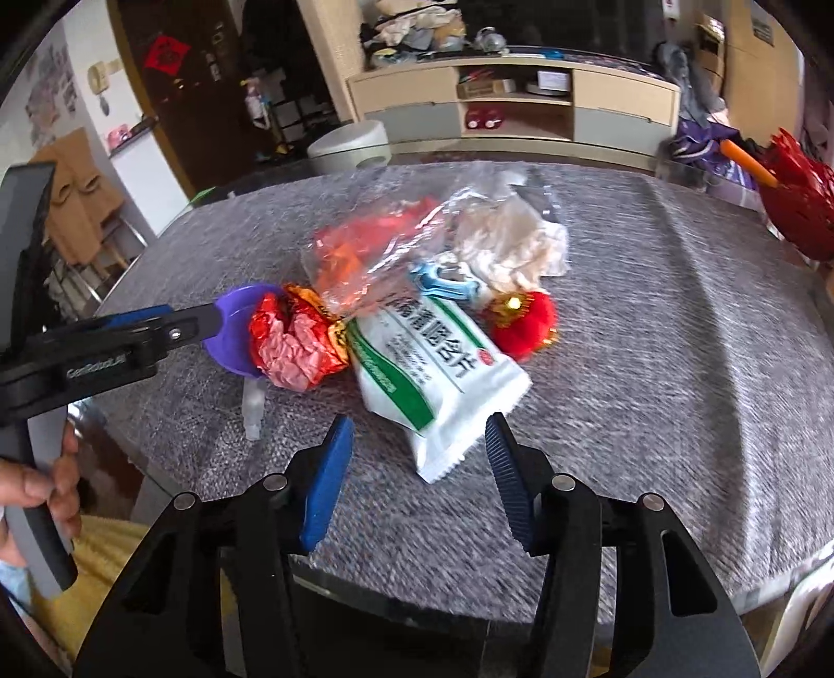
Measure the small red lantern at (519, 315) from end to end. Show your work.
Physical size ≈ 3.3 cm
Endpoints: (506, 293), (540, 349)
Apparent size = √((540 - 506)² + (349 - 293)²) = 66 px
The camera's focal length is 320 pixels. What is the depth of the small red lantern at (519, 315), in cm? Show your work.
Depth = focal length × physical size / apparent size = 320 × 3.3 / 66 = 16.0 cm
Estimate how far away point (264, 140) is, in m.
1.78
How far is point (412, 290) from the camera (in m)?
0.17
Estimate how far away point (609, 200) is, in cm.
25.0
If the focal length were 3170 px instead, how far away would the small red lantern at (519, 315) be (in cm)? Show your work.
Depth = focal length × physical size / apparent size = 3170 × 3.3 / 66 = 158.5 cm
